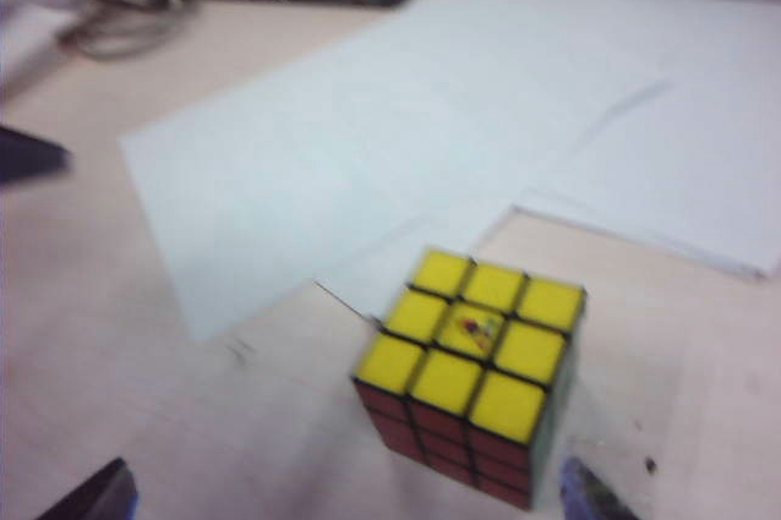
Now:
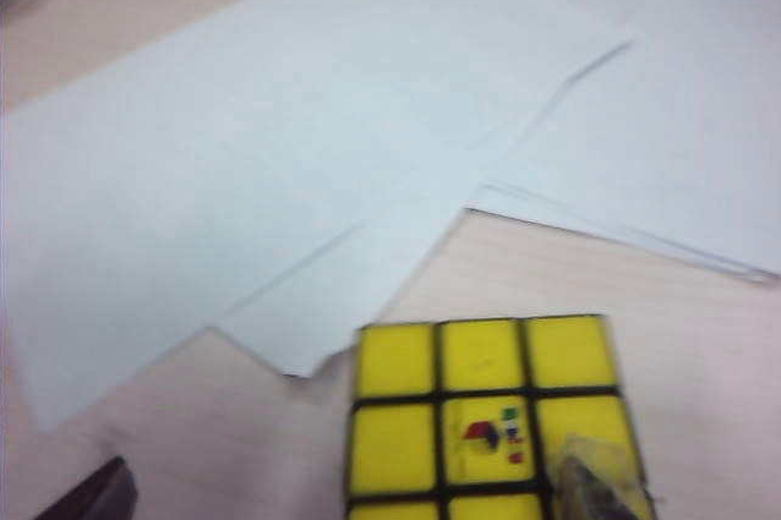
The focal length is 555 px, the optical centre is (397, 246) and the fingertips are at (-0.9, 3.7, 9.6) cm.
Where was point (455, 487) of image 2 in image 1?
[439, 345]
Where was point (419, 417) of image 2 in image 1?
[438, 305]
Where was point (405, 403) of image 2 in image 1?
[434, 296]
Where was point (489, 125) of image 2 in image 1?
[540, 143]
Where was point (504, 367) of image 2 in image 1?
[503, 298]
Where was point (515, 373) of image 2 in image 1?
[507, 303]
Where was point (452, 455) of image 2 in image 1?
[446, 330]
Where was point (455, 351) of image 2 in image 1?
[478, 280]
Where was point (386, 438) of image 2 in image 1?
[414, 309]
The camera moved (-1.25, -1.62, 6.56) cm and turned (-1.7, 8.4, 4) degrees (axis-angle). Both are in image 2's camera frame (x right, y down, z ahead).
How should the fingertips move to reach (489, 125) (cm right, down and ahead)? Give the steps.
Match in image 1: (540, 143)
Lens distortion: small
Without the rotation = (540, 143) rotated by (1.7, -8.4, -4) degrees = (449, 122)
Parallax in x = 449 - 489 = -40 px
Pixels from centre = 449 - 397 = 52 px
Depth = (focal length * move right - pixels from centre * move ahead) / parallax = (555 * (-1.25) - 52 * 6.56) / (-40) = (-693.75 - 341.12) / (-40) = -1034.87 / (-40) = 25.9 cm
Right of the camera = (x - centre x) * depth / focal length = (489 - 397) * 25.9 / 555 = 4.3 cm
Down from the camera = (y - centre y) * depth / focal length = (125 - 246) * 25.9 / 555 = -5.6 cm
Offset = (right, down, depth) - fingertips = (4.3, -5.6, 25.9) - (-0.9, 3.7, 9.6) = (5.2, -9.3, 16.3) cm
Would the fingertips close on that exact spot? no
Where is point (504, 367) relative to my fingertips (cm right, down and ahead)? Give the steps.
Match in image 1: (503, 298)
Lens distortion: small
Without the rotation = (503, 298) rotated by (1.7, -8.4, -4) degrees = (423, 276)
Parallax in y = 276 - 367 = -91 px
Pixels from centre = 276 - 246 = 30 px
Depth = (focal length * move down - pixels from centre * move ahead) / parallax = (555 * (-1.62) - 30 * 6.56) / (-91) = (-899.1 - 196.8) / (-91) = -1095.9 / (-91) = 12.0 cm
Right of the camera = (x - centre x) * depth / focal length = (504 - 397) * 12.0 / 555 = 2.3 cm
Down from the camera = (y - centre y) * depth / focal length = (367 - 246) * 12.0 / 555 = 2.6 cm
Offset = (right, down, depth) - fingertips = (2.3, 2.6, 12.0) - (-0.9, 3.7, 9.6) = (3.2, -1.1, 2.4) cm
Would the fingertips close on that exact spot? no
